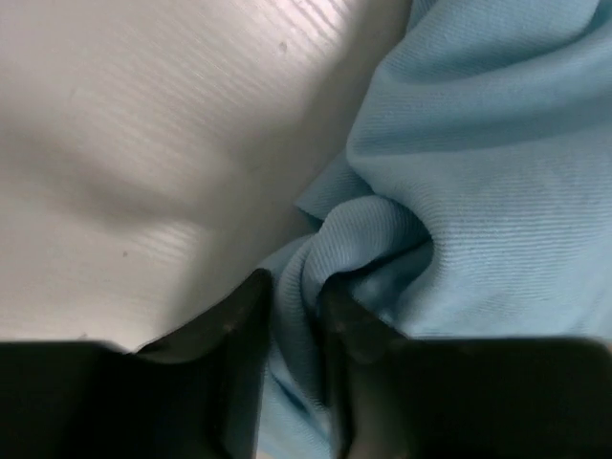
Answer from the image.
1. Determine whether the spot at (383, 220) is positioned at a distance of less than 2 in from the camera. (Y/N)
N
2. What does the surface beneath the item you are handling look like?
It is a pale, smooth-looking surface with a few small dark specks.
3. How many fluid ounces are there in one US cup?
There are 8 US fluid ounces in one US cup.
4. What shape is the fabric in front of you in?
It is bunched up into uneven, rounded folds.
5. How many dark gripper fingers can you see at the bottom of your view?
Two.
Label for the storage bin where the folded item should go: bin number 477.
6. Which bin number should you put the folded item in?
The folded item should go in bin number 477.
